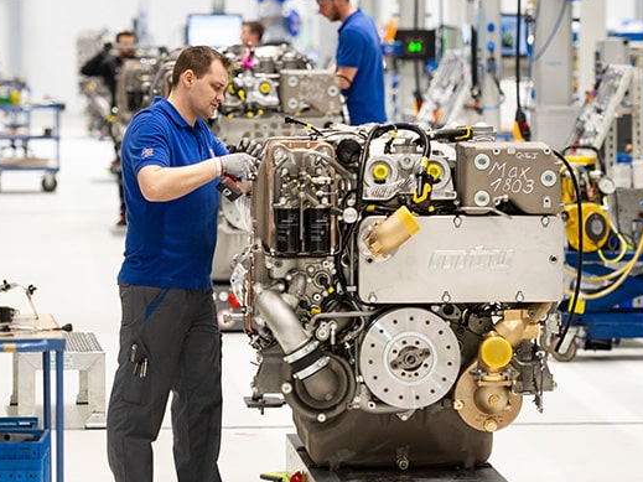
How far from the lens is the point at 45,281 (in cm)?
1848

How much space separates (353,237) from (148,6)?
183 feet

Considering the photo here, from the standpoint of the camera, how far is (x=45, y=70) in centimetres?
6498

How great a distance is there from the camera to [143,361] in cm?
817

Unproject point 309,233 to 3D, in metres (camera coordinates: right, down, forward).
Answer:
(-0.04, -0.02, 7.74)

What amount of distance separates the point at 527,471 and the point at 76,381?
12.6 feet

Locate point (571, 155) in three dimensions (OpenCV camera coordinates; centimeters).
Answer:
(152, -52, 1540)

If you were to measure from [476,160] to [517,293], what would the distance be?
43 cm

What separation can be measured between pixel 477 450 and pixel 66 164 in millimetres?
31463

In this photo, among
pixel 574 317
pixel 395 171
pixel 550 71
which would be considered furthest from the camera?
pixel 550 71

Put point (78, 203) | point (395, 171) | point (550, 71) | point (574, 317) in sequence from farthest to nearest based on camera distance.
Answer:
1. point (78, 203)
2. point (550, 71)
3. point (574, 317)
4. point (395, 171)

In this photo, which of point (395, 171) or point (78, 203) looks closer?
point (395, 171)

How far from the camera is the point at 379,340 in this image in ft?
25.2

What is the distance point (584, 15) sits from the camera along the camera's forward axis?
85.0ft

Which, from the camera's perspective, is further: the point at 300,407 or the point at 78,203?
the point at 78,203

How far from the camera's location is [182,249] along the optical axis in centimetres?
814

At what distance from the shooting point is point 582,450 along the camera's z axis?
10.6 m

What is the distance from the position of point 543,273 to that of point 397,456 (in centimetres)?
80

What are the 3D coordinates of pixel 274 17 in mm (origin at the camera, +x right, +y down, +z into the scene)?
(-759, -3595, 40771)

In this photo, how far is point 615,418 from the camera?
11619 millimetres

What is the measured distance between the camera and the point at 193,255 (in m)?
8.17

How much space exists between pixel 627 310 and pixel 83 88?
27.6m

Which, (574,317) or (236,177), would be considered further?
(574,317)
